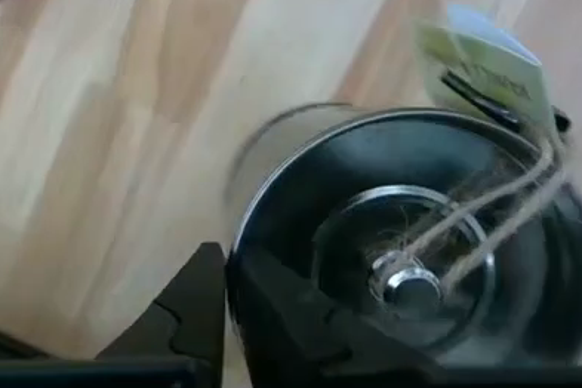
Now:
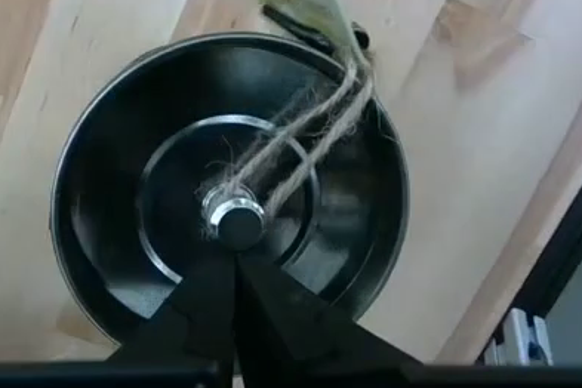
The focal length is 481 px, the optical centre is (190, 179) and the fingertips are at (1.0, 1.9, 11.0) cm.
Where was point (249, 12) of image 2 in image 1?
[418, 63]
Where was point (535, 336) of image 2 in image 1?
out of view
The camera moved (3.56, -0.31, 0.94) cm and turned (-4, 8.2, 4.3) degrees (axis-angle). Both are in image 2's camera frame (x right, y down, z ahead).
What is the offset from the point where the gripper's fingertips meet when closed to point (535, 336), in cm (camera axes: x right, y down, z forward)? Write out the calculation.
Match in image 1: out of view, so can't triangulate
Depth ≈ 21.2 cm
Right of the camera ≈ 15.4 cm
Down from the camera ≈ 7.0 cm
Offset = (right, down, depth) − fingertips = (15.4, 7.0, 21.2) − (1.0, 1.9, 11.0) = (14.4, 5.1, 10.2) cm
Is that point where the fingertips would close? no
